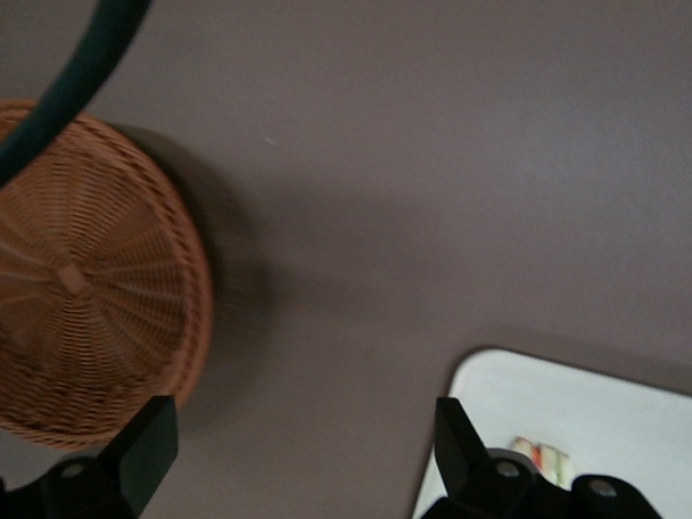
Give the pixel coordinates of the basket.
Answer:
(77, 277)

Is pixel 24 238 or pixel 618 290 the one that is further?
pixel 24 238

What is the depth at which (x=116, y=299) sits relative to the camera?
388mm

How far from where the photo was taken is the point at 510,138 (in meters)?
0.32

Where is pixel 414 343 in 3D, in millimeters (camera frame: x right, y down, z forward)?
(57, 69, 366)

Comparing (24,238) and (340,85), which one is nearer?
(340,85)

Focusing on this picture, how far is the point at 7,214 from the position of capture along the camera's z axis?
0.39 meters

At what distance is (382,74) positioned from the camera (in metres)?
0.33

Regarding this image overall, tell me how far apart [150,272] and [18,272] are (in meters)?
0.14

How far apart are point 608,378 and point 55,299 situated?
477 mm

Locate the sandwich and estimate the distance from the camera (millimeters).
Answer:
(541, 455), 362 millimeters

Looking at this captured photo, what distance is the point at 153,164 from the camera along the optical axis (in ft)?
1.03

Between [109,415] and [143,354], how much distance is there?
60mm

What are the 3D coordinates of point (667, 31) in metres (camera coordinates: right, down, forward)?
(0.214, -0.152, 0.295)

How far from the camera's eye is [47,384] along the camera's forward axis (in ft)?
1.35

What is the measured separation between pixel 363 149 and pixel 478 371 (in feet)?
0.65

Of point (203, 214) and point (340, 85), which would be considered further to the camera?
point (203, 214)

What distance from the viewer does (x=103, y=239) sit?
376 millimetres

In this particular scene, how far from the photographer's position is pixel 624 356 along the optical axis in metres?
0.34
